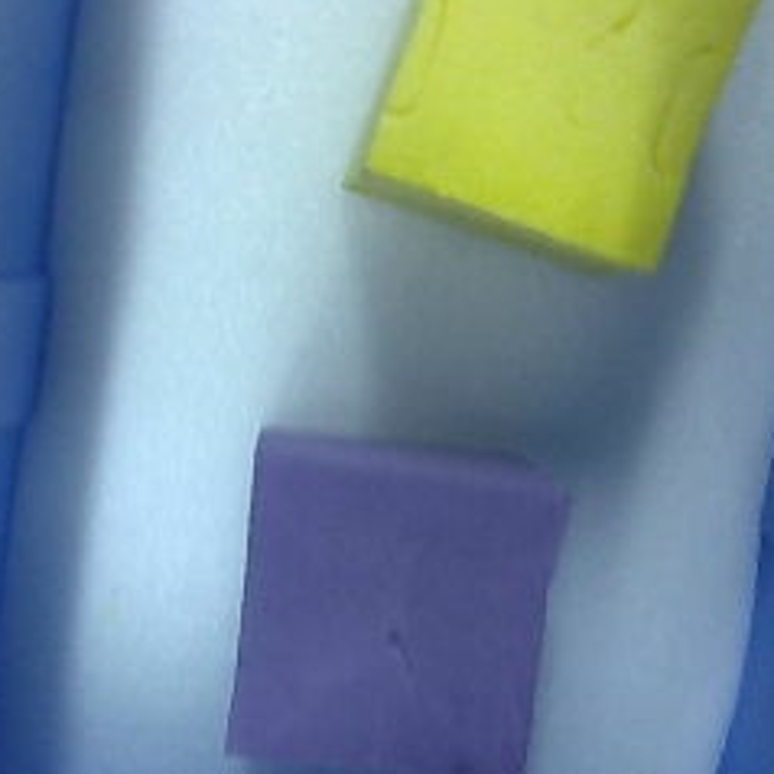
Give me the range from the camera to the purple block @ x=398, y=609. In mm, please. about 287 mm
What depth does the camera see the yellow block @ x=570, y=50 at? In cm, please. about 27.3 cm
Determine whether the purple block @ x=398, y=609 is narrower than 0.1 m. yes
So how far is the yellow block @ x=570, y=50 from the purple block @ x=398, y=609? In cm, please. about 10.7 cm
